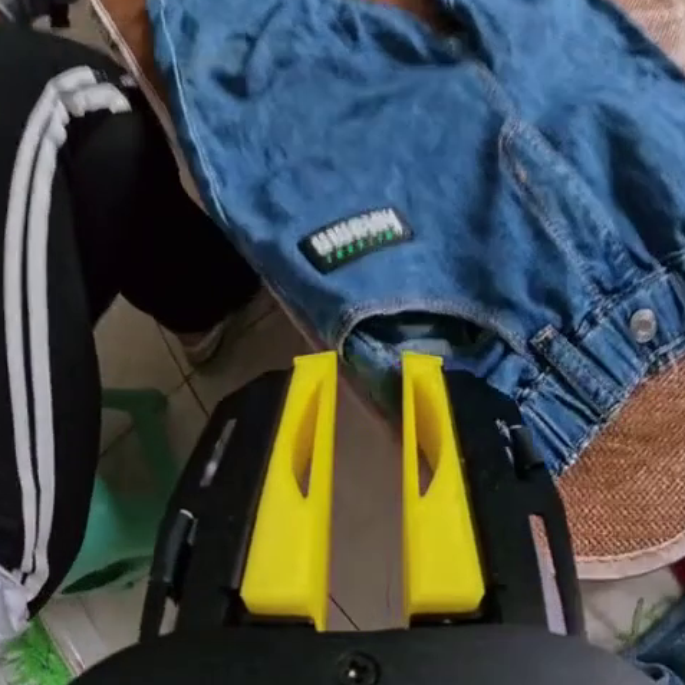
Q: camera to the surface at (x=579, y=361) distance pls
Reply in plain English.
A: Maybe 205 millimetres.
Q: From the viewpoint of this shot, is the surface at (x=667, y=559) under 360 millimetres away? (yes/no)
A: Yes
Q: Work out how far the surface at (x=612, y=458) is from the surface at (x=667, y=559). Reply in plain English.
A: I get 74 millimetres.
